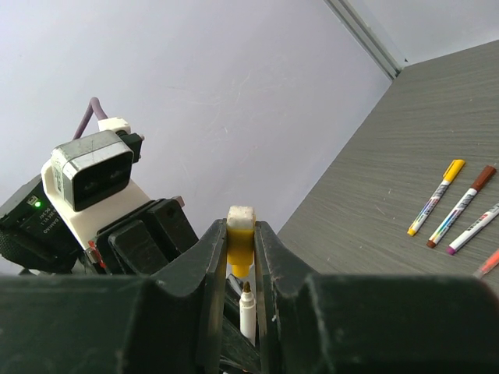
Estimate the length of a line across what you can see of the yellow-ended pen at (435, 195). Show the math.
Physical size ≈ 14.0 cm
Opposite edges: (408, 234), (460, 160)
Size in pixels = √((460 − 408)² + (234 − 160)²) = 90 px
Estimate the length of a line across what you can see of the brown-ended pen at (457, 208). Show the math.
Physical size ≈ 13.8 cm
Opposite edges: (428, 245), (492, 167)
Size in pixels = √((492 − 428)² + (245 − 167)²) = 101 px
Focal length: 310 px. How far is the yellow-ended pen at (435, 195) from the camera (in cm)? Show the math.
Distance from the camera = focal length × physical size ÷ size in pixels = 310 × 14.0 ÷ 90 = 48.2 cm
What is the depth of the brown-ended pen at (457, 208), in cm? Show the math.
Distance from the camera = focal length × physical size ÷ size in pixels = 310 × 13.8 ÷ 101 = 42.4 cm
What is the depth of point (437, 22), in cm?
66.0
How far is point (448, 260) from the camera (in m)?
0.391
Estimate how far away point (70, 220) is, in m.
0.198
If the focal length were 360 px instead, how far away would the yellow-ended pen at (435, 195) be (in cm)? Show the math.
Distance from the camera = focal length × physical size ÷ size in pixels = 360 × 14.0 ÷ 90 = 56.0 cm
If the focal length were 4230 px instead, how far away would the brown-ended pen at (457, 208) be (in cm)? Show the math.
Distance from the camera = focal length × physical size ÷ size in pixels = 4230 × 13.8 ÷ 101 = 578.0 cm
